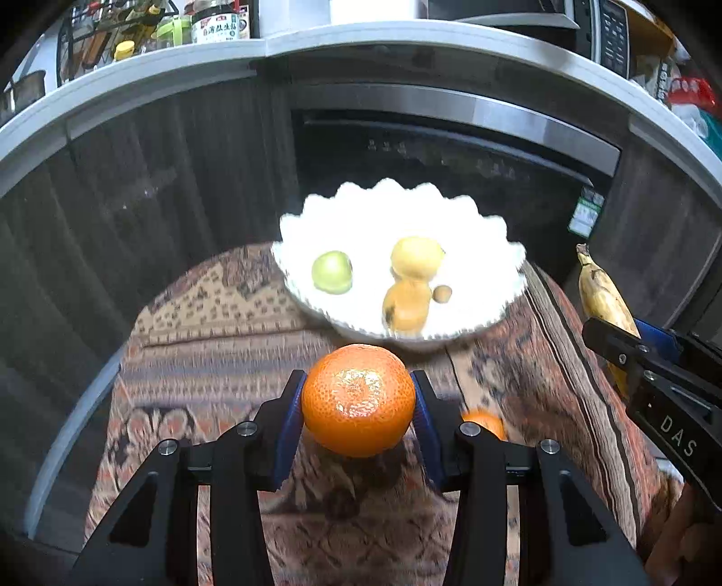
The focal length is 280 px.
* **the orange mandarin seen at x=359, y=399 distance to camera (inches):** 4
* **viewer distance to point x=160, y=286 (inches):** 15
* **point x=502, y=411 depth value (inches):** 9
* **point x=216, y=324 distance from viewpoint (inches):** 12
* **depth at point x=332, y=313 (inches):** 9
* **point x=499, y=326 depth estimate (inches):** 11
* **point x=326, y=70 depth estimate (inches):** 14
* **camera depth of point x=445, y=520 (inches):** 6
